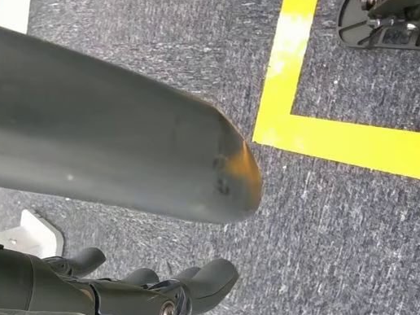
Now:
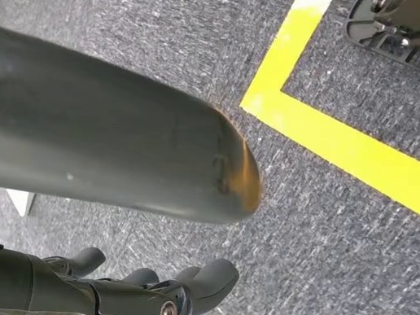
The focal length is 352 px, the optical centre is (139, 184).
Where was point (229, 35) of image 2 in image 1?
[221, 78]
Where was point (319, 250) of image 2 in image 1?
[396, 268]
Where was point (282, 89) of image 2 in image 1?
[292, 112]
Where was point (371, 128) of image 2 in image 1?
[403, 121]
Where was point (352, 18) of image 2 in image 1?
[341, 26]
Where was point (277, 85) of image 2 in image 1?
[285, 110]
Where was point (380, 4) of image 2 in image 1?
[370, 1]
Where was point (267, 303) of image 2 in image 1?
out of view
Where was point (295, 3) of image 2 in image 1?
[277, 31]
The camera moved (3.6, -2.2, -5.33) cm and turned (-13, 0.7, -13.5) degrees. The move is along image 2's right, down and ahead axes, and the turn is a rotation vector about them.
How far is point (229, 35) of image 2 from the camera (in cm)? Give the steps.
In image 1: (221, 78)
Lens distortion: small
Without the rotation = (221, 78) rotated by (13, -0.7, 13.5) degrees = (258, 9)
Shift in x = 258 - 229 = 29 px
Pixels from centre = 258 - 139 = 119 px
Depth = (focal length · move right - pixels from centre · move ahead) / shift = (352 · 3.6 - 119 · (-5.33)) / 29 = (1267.2 - (-634.27)) / 29 = 1901.47 / 29 = 65.6 cm
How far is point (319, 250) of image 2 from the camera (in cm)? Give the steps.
In image 1: (396, 268)
Lens distortion: small
Without the rotation = (396, 268) rotated by (13, -0.7, 13.5) degrees = (362, 241)
Shift in x = 362 - 319 = 43 px
Pixels from centre = 362 - 139 = 223 px
Depth = (focal length · move right - pixels from centre · move ahead) / shift = (352 · 3.6 - 223 · (-5.33)) / 43 = (1267.2 - (-1188.59)) / 43 = 2455.79 / 43 = 57.1 cm
